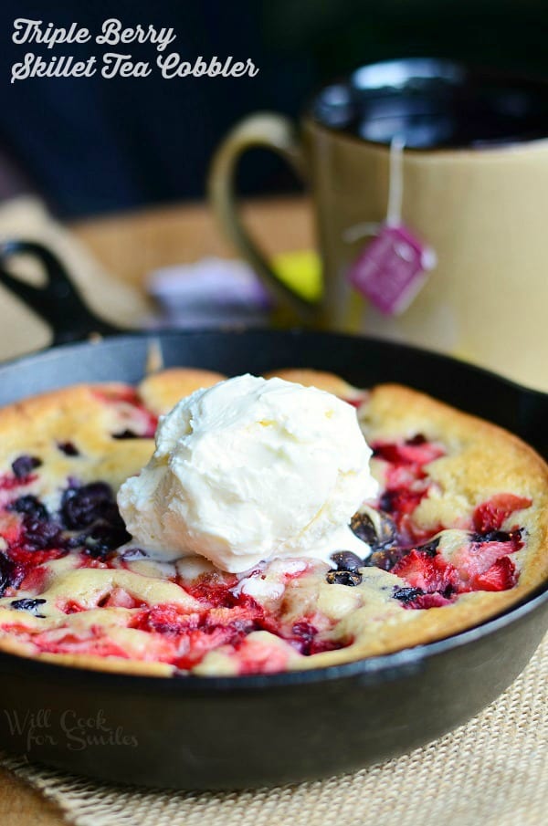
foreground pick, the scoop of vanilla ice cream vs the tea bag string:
the scoop of vanilla ice cream
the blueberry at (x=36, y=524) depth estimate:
15.4 in
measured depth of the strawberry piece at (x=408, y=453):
16.5 in
